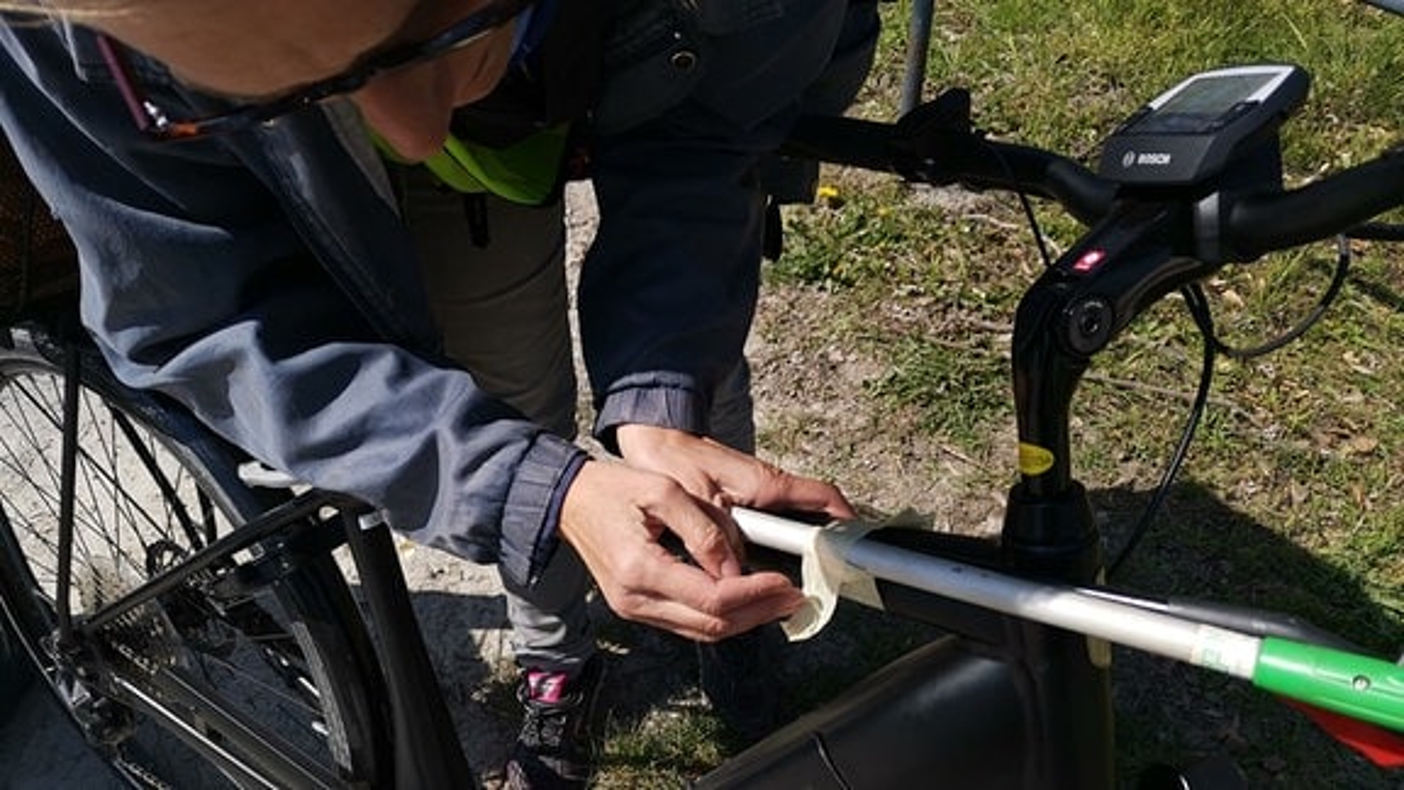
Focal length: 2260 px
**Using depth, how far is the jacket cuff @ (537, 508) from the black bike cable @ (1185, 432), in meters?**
The distance of the jacket cuff @ (537, 508) from the black bike cable @ (1185, 432) is about 0.514 meters.

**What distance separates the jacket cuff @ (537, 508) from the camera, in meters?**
The depth of the jacket cuff @ (537, 508) is 1.562 meters.

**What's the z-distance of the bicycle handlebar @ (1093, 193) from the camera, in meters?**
The bicycle handlebar @ (1093, 193) is at a depth of 1.629 meters.

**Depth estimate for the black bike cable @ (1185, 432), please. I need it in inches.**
The black bike cable @ (1185, 432) sits 68.1 inches from the camera.

